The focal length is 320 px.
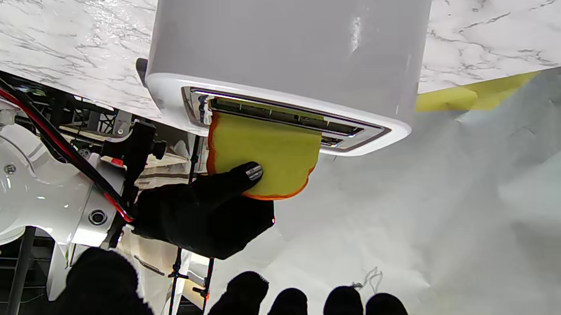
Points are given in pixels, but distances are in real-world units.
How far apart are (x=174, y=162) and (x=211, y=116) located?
1.75m

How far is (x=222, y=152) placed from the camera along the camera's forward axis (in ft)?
0.95

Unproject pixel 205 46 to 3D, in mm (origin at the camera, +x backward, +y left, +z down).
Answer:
(-220, 51, -76)

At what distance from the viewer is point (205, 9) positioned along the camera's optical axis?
0.22 meters

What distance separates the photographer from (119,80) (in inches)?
27.45

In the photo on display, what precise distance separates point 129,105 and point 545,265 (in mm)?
1015

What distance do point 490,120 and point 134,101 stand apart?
880 millimetres

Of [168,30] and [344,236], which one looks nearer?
[168,30]

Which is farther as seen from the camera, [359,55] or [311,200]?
[311,200]

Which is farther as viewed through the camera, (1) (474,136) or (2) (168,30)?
(1) (474,136)

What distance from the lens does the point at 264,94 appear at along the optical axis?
226 millimetres

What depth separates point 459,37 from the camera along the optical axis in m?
0.40

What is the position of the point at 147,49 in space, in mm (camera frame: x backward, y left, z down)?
(-543, 228, -184)

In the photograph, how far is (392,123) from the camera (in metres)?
0.25

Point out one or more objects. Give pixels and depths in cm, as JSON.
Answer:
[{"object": "toast slice", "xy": [264, 153], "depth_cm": 29.2}, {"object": "toaster", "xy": [292, 42], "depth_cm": 22.9}]

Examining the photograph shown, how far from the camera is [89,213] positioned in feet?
0.77

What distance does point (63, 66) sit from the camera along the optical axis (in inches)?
26.00

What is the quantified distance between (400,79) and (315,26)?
76 mm
